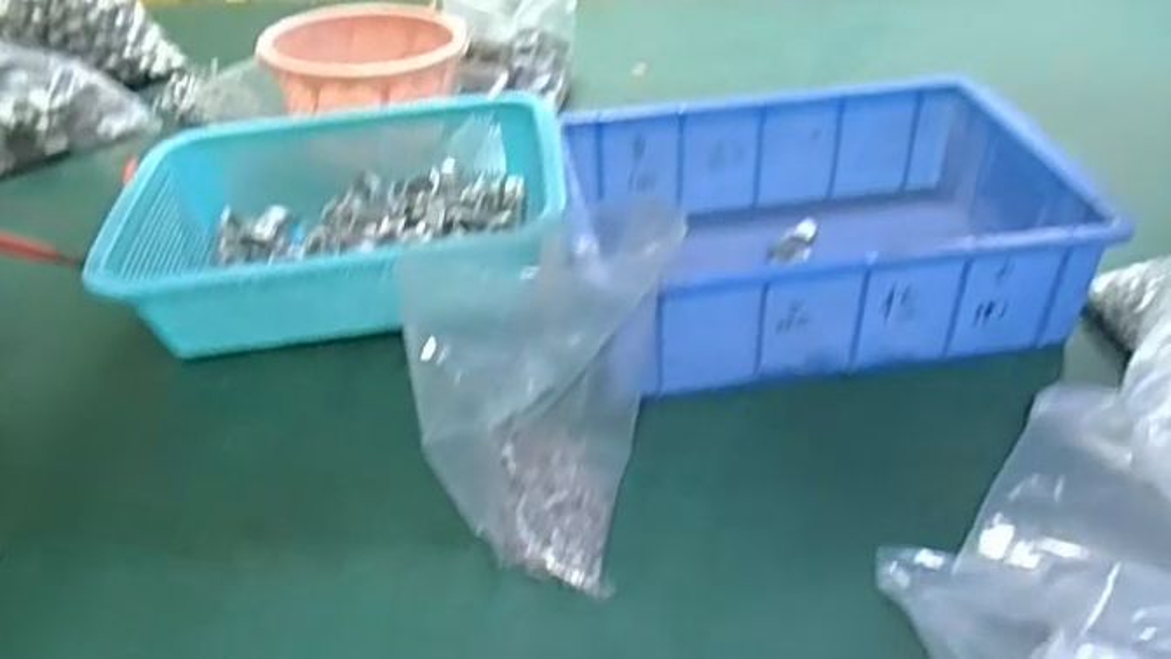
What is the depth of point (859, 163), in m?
0.562
